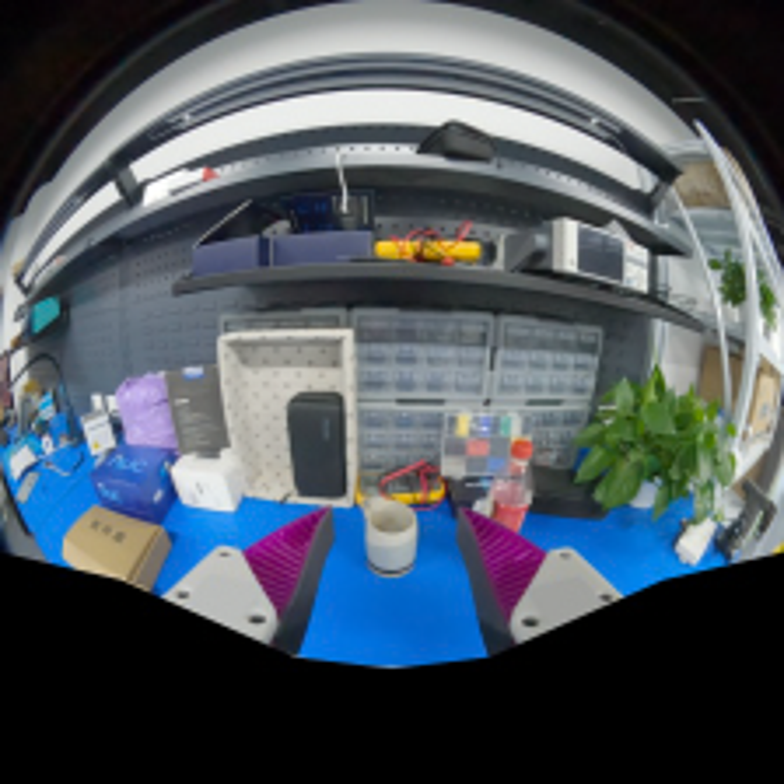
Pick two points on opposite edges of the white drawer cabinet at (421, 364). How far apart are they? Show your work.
Actual size ≈ 17.4 cm
Edges: (421, 313), (421, 400)
Apparent size = 400 - 313 = 87 px
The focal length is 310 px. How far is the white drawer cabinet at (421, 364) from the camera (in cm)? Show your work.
Distance = focal length · actual size / apparent size = 310 · 17.4 / 87 = 62.0 cm
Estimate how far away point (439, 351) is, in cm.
58.8
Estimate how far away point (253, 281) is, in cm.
40.9
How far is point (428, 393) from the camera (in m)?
0.62
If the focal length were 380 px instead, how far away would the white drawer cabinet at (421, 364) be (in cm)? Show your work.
Distance = focal length · actual size / apparent size = 380 · 17.4 / 87 = 76.0 cm
